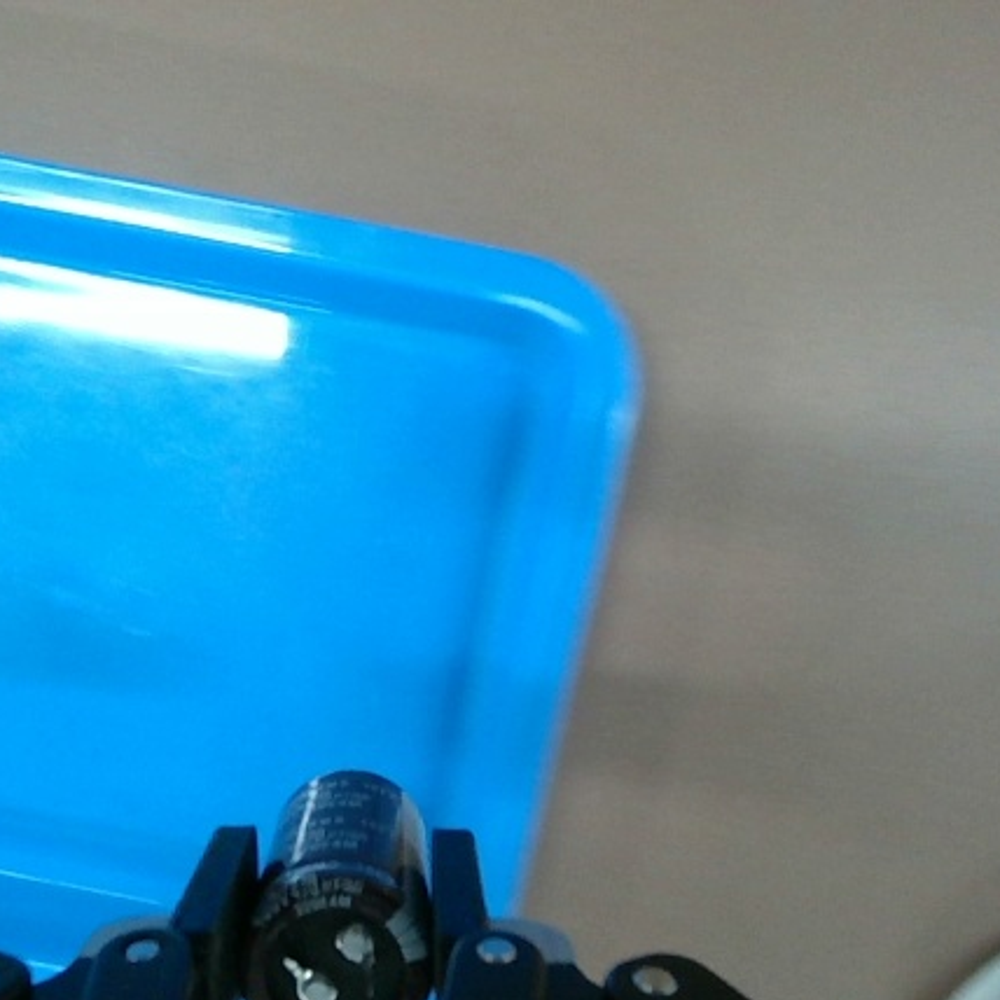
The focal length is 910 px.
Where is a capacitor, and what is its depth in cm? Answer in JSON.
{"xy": [339, 940], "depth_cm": 13.0}
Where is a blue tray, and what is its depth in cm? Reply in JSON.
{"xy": [92, 508], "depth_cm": 29.6}
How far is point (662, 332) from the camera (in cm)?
28.1
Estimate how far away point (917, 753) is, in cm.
30.7
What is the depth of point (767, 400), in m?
0.284
